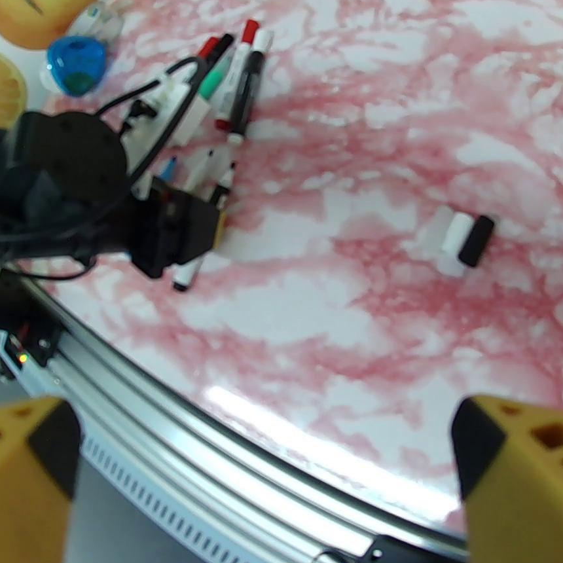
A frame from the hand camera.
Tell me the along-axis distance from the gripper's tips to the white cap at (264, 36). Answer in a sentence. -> Depth-wise, along the approach, the white cap at (264, 36) lies in front of the fingers by 44.2 cm.
